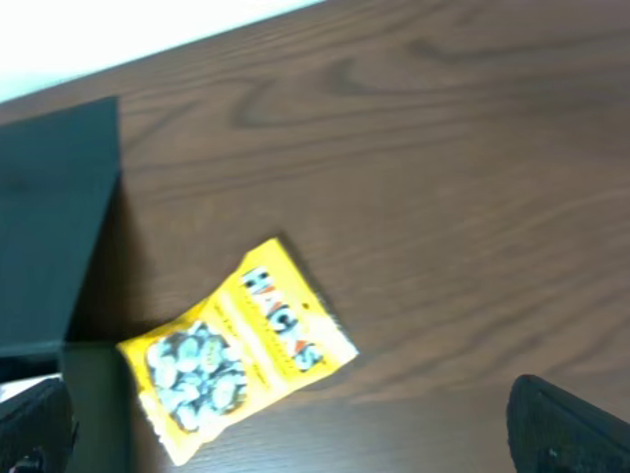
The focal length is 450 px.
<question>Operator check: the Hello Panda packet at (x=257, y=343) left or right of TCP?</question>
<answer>The Hello Panda packet at (x=257, y=343)? left.</answer>
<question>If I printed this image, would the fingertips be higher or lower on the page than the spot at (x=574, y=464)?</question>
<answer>The fingertips are higher in the image.</answer>
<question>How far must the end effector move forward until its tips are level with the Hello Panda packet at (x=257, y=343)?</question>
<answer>211 millimeters along the approach axis.</answer>
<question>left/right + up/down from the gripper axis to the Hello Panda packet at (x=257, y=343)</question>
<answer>It's 21 millimeters to the left and 140 millimeters down in the gripper's frame.</answer>
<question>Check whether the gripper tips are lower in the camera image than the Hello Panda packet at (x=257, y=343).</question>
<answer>Yes.</answer>
